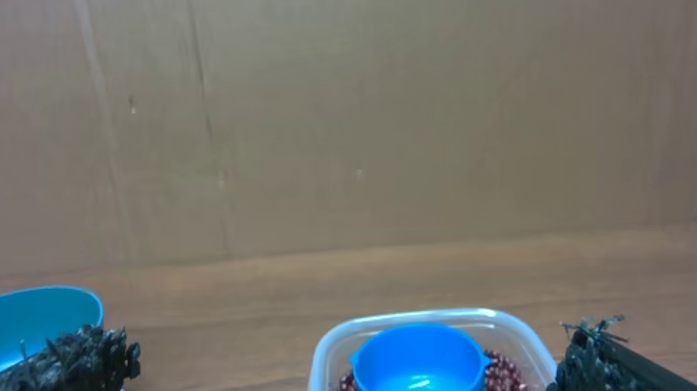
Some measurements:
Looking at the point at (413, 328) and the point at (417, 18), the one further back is the point at (417, 18).
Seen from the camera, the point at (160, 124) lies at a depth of 0.601 m.
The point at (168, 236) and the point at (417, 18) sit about 0.450 m from each other.
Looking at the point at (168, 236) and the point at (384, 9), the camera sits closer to the point at (384, 9).
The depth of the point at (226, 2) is 0.552 m.
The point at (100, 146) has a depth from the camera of 0.611 m.
